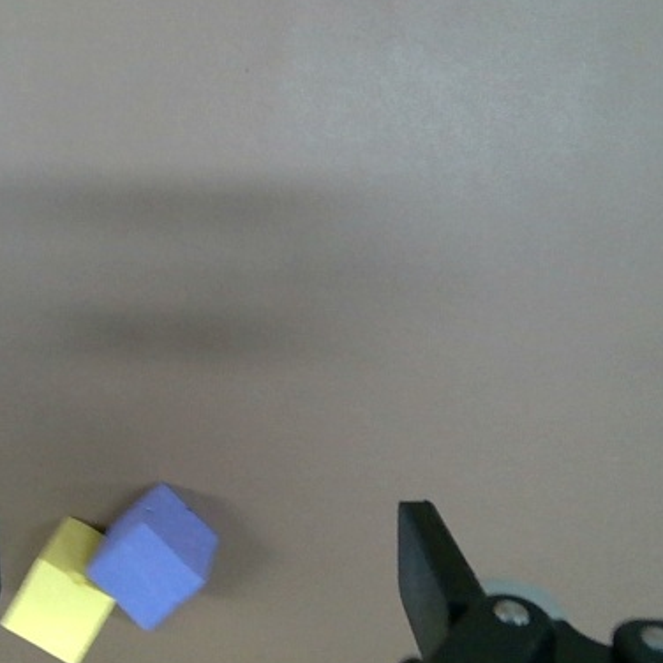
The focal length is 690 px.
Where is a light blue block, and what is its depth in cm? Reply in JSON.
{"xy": [152, 563], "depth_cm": 45.6}
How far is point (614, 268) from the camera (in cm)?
44.6
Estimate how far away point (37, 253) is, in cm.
49.0
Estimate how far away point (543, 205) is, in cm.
44.5
